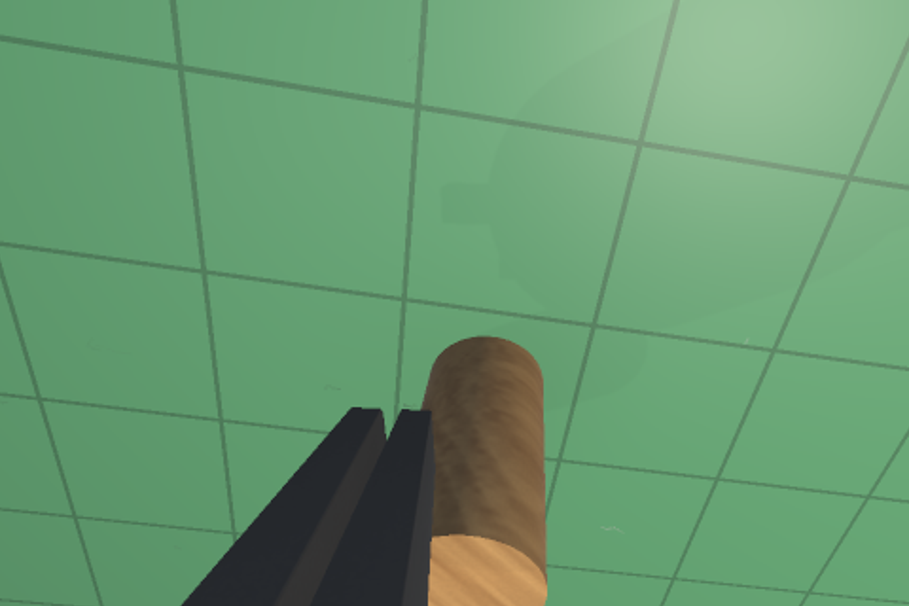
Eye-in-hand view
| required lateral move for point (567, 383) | Right. |
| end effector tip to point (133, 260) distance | 97 mm. |
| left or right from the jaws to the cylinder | Right. |
